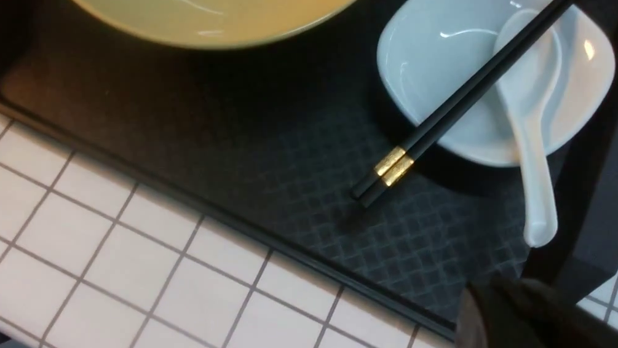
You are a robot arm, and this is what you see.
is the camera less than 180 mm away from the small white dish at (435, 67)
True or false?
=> False.
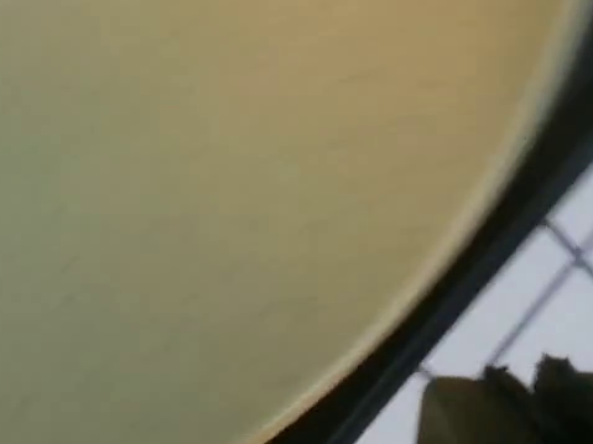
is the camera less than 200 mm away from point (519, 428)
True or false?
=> True.
